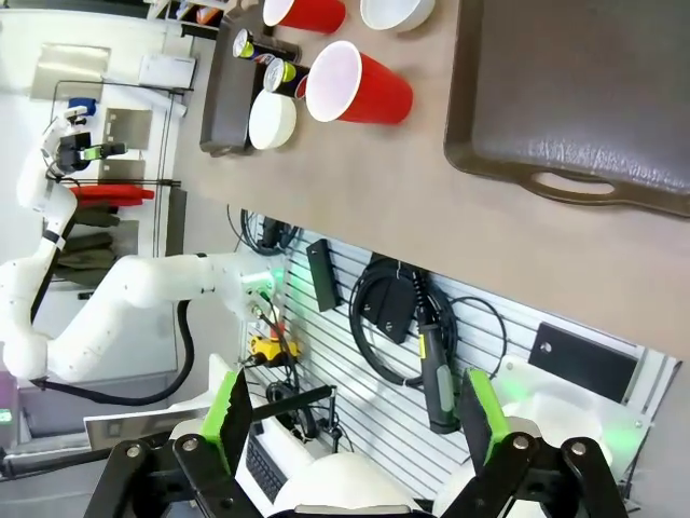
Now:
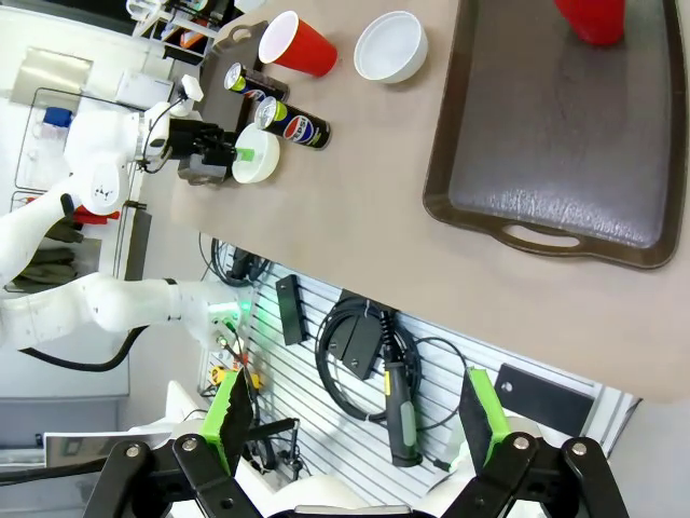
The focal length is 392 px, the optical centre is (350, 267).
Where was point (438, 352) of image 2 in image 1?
[474, 312]
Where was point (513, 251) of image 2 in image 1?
[543, 201]
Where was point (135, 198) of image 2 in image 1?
[168, 176]
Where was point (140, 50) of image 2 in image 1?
[157, 31]
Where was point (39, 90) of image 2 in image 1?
[59, 83]
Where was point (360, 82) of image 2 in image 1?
[371, 34]
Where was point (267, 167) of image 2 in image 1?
[285, 131]
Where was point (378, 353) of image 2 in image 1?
[413, 315]
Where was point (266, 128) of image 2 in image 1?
[276, 91]
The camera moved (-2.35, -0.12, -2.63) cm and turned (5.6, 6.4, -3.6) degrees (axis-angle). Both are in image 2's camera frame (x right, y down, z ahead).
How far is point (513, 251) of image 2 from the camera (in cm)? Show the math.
Match in image 1: (543, 201)
Lens distortion: too large to triangulate
Estimated depth ≈ 40.0 cm
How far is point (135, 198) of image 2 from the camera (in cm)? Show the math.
Match in image 1: (168, 176)
Lens distortion: too large to triangulate
Estimated depth ≈ 371.2 cm
